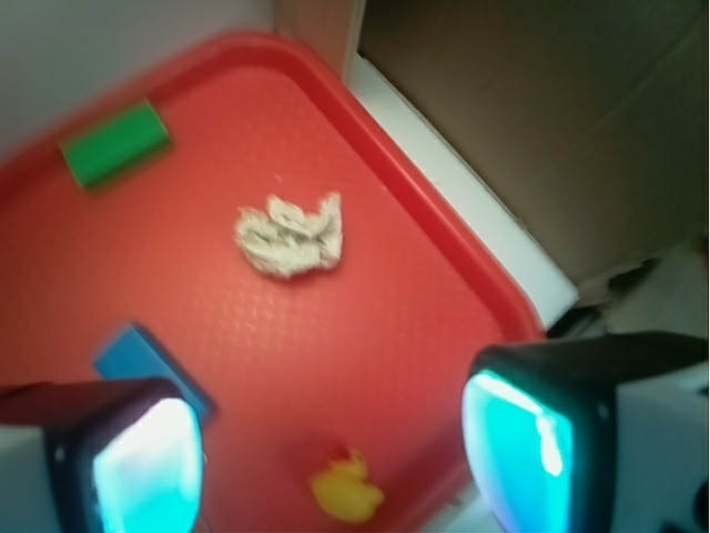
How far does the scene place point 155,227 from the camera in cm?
21.5

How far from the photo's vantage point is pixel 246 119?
240 mm

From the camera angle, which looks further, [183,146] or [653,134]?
[183,146]

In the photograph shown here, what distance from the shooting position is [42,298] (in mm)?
197

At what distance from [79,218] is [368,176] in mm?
179

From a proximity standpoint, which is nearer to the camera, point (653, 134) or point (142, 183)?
point (653, 134)

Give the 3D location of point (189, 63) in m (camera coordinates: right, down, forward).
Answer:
(-0.094, -0.132, 0.224)

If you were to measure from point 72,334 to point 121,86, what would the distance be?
15.3 cm

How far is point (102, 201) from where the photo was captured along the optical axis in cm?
21.5

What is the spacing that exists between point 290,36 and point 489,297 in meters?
0.212

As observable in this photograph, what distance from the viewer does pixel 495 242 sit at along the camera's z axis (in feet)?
0.781

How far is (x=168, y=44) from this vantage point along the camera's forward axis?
0.215m

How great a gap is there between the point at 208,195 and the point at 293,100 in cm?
8.8

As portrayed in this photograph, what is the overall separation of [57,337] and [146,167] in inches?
4.43

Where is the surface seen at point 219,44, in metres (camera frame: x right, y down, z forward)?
(-0.076, -0.146, 0.227)

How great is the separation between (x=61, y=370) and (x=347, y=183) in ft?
0.645

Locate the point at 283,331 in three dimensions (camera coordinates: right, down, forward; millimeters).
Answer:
(-30, 34, 207)

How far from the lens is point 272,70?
0.246 m

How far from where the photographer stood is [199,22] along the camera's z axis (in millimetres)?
215

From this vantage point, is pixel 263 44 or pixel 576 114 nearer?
pixel 576 114

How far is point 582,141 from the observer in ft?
0.572
